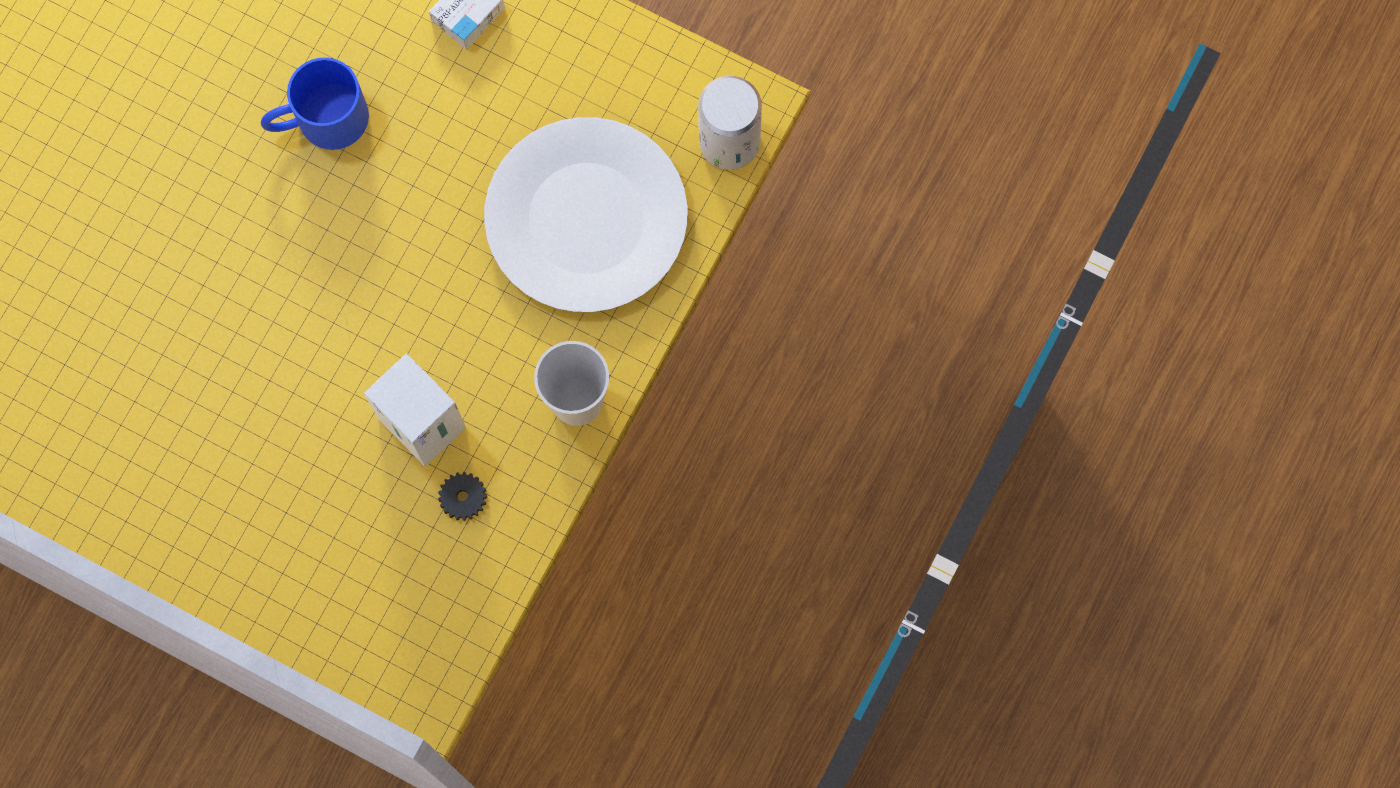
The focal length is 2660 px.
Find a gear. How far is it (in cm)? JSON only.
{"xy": [458, 487], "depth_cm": 278.2}
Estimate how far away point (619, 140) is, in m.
2.863
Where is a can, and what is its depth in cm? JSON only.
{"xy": [729, 122], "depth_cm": 275.3}
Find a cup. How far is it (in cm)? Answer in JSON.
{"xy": [572, 381], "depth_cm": 281.3}
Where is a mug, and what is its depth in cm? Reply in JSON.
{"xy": [323, 105], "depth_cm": 288.5}
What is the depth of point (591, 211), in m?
2.855
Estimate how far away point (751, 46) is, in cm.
368.5
